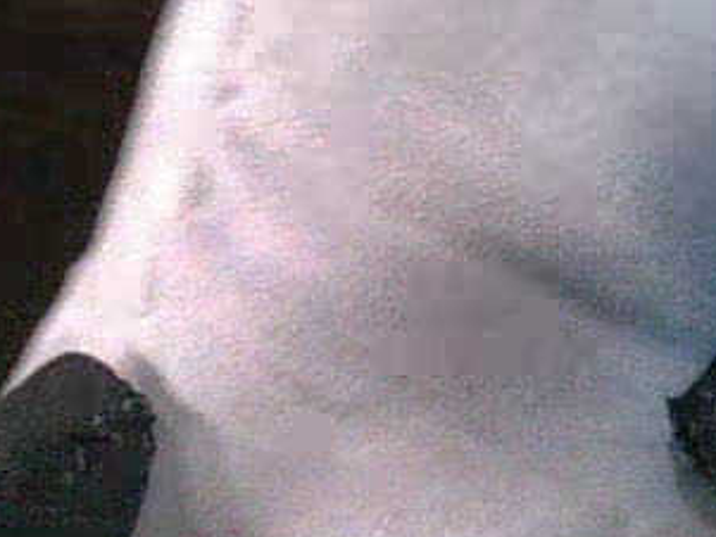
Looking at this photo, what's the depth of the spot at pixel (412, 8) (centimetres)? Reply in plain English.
The distance between the lens and the spot at pixel (412, 8) is 9cm.
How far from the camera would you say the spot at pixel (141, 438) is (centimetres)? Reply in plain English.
From the lens, the spot at pixel (141, 438) is about 10cm away.
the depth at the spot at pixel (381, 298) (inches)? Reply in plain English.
The spot at pixel (381, 298) is at a depth of 4in.
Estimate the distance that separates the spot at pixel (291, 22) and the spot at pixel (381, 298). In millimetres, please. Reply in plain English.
Straight-line distance, the spot at pixel (291, 22) to the spot at pixel (381, 298): 30mm.
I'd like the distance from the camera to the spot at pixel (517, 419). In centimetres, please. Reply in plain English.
From where the picture was taken, the spot at pixel (517, 419) is about 10cm away.
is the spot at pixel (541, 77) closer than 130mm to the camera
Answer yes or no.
Yes
